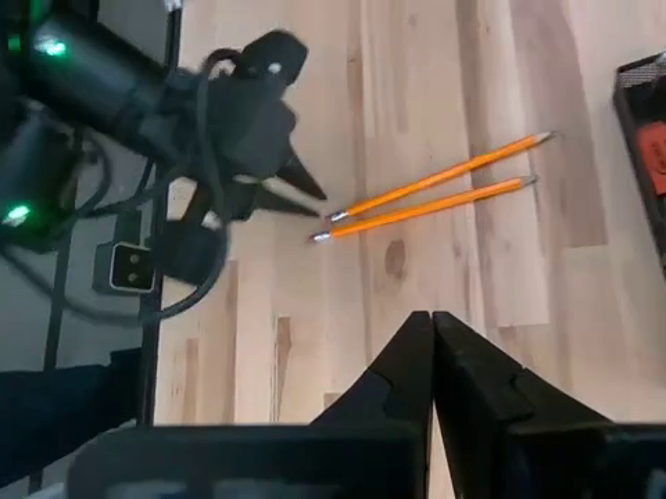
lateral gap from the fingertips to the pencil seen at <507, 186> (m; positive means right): +0.070
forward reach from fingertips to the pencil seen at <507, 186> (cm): 22.6
